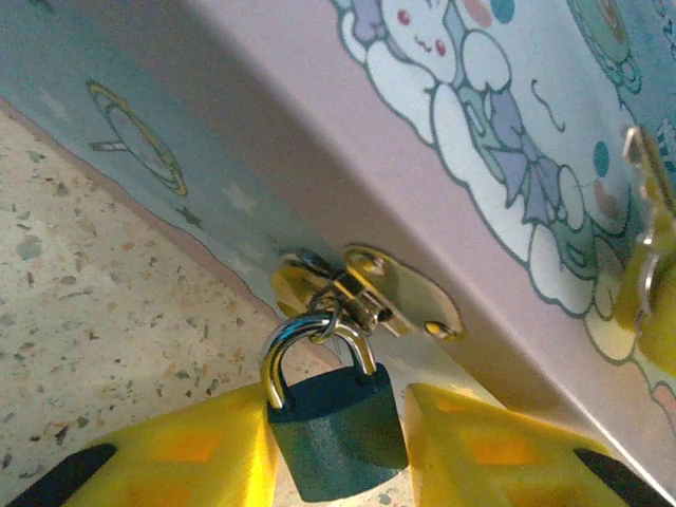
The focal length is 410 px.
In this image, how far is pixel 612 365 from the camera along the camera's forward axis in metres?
0.067

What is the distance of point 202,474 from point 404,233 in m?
0.044

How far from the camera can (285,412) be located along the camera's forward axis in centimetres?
8.1

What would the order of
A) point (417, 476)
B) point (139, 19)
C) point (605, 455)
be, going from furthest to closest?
point (417, 476) > point (605, 455) > point (139, 19)

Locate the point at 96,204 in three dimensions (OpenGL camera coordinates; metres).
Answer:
(-0.056, 0.011, -0.095)

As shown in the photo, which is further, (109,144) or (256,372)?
(256,372)

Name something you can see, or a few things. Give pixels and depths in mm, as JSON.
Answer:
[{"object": "padlock", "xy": [337, 427], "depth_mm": 80}, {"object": "key", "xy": [641, 157], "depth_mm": 49}, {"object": "cartoon-printed tin box", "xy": [496, 127], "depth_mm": 58}]

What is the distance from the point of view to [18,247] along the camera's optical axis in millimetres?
85

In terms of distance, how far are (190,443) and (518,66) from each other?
0.083 meters

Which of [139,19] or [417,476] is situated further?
[417,476]

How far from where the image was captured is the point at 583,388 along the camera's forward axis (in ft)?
0.205

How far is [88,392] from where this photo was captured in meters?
0.088

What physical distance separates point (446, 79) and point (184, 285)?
0.259 feet

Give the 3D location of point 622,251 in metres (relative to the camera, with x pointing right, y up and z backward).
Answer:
(0.052, 0.000, -0.075)

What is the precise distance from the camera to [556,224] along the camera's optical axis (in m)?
0.064

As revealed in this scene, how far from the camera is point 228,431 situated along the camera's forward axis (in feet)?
0.226

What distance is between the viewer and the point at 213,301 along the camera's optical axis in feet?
0.350

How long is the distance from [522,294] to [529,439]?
1.09 inches
